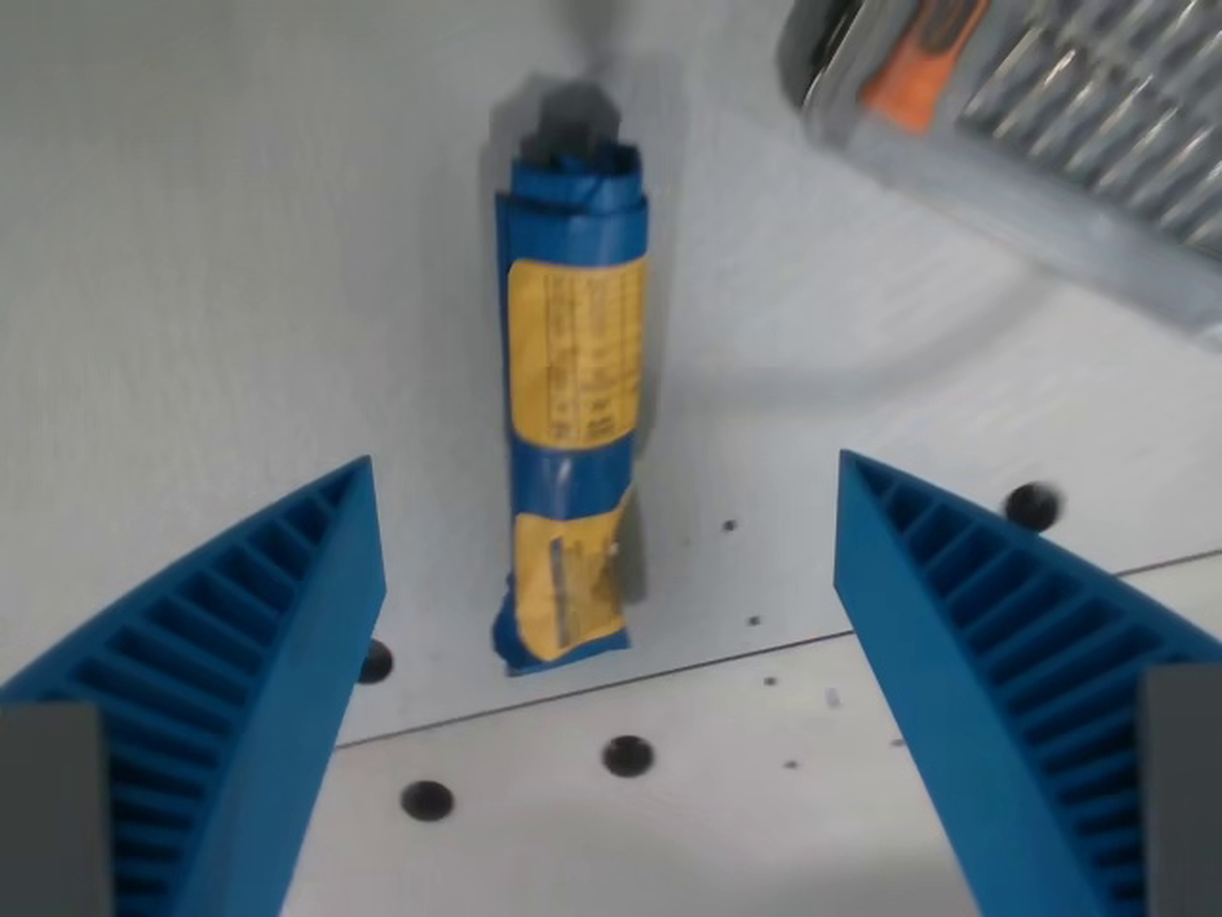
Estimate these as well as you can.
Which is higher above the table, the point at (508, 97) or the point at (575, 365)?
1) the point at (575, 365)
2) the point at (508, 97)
1
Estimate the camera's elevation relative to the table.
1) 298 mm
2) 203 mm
1
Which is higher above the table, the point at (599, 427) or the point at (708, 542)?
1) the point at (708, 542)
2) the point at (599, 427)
2
